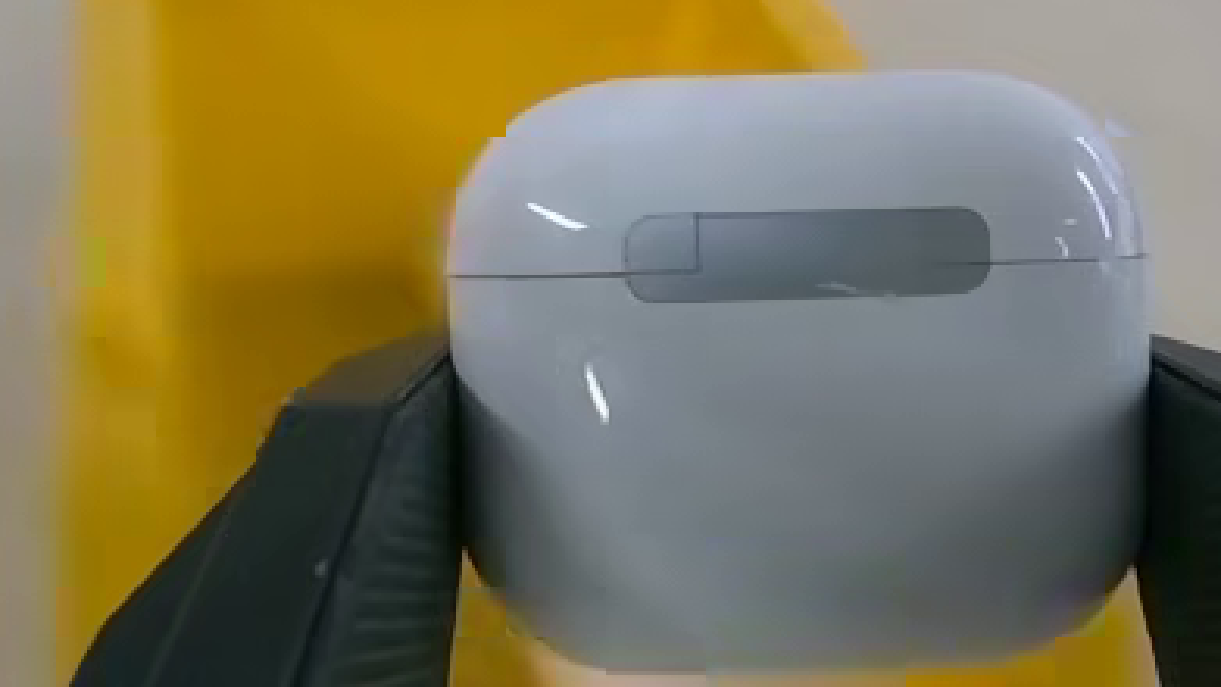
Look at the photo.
Quick check: the small glossy white case wider than 30 mm? Answer yes or no. yes
Compute the depth of the small glossy white case in camera coordinates. I need it in millimetres. Roughly is fine. 85 mm
